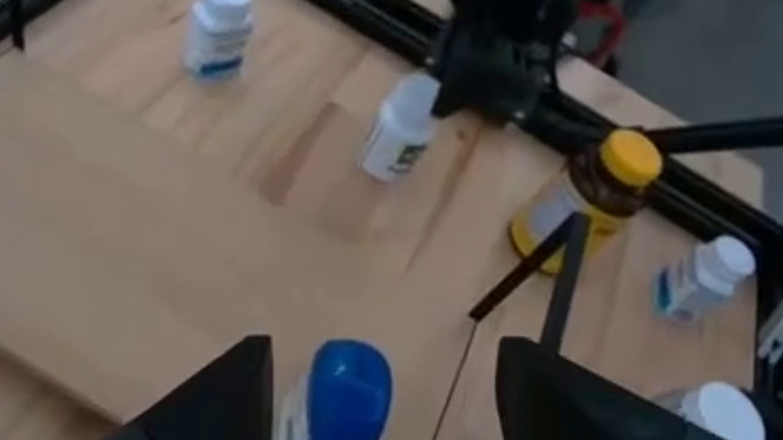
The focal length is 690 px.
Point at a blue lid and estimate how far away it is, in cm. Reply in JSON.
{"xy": [352, 373], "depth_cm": 34.5}
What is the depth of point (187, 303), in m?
0.441
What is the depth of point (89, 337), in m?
0.408
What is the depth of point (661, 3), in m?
2.970
